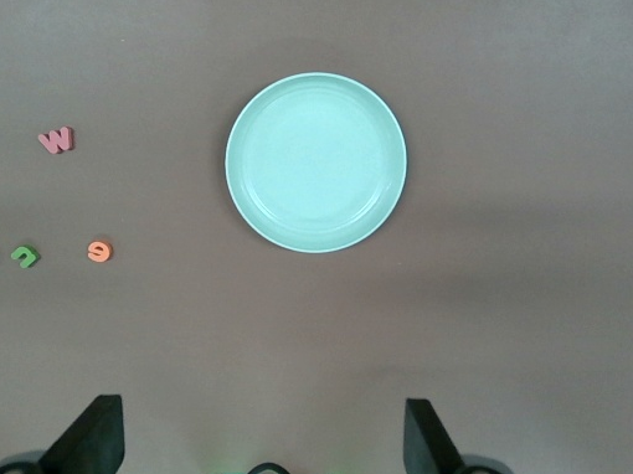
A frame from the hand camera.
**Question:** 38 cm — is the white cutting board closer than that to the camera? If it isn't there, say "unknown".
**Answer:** unknown

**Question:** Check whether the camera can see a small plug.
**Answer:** No.

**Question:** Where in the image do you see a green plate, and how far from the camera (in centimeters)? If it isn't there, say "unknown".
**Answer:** x=315, y=160, 54 cm

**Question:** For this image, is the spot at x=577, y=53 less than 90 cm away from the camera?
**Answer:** Yes.

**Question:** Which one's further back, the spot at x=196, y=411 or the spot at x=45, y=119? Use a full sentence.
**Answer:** Between the spot at x=196, y=411 and the spot at x=45, y=119, the object deeper in the scene is the spot at x=196, y=411.

